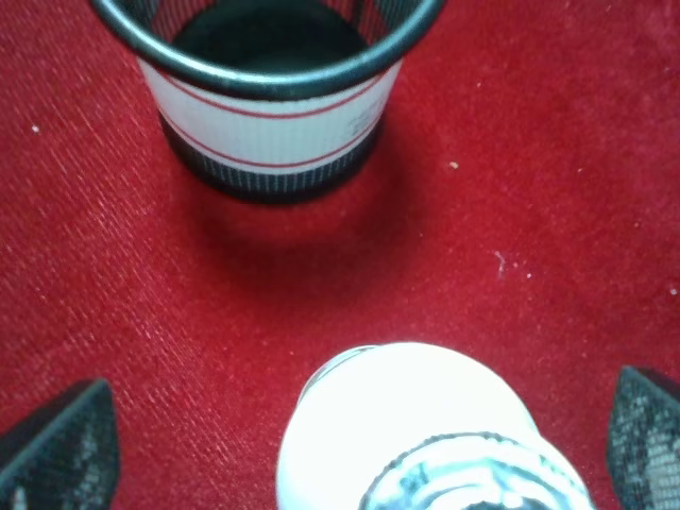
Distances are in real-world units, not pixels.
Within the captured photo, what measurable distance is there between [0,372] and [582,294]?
7.92 inches

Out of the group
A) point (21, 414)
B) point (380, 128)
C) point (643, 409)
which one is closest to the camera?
point (643, 409)

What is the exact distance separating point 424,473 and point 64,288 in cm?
17.5

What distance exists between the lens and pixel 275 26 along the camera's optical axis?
0.24 m

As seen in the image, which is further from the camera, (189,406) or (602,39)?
(602,39)

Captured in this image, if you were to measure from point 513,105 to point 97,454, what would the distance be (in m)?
0.20

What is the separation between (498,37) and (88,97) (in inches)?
6.15

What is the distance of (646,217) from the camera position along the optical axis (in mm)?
246

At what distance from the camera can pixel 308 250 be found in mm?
230

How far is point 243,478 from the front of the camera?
0.21 meters

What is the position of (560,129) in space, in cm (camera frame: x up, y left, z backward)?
(4.9, -8.4, -25.0)

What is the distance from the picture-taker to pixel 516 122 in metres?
0.25

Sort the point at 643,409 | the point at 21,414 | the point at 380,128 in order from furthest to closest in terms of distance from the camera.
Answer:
the point at 380,128, the point at 21,414, the point at 643,409

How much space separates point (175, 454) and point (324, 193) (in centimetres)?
10.2

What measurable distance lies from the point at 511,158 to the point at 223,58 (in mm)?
113

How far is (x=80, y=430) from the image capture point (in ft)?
0.32

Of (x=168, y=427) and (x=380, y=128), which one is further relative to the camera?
(x=380, y=128)

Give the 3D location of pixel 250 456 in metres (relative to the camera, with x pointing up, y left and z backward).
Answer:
(-0.066, 0.030, -0.214)

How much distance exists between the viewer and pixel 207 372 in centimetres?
21.8

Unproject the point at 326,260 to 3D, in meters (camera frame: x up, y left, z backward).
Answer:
(-0.002, 0.005, -0.230)

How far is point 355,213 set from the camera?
0.770 ft

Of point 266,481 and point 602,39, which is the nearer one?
point 266,481

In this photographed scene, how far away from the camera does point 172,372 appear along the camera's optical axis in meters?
0.22
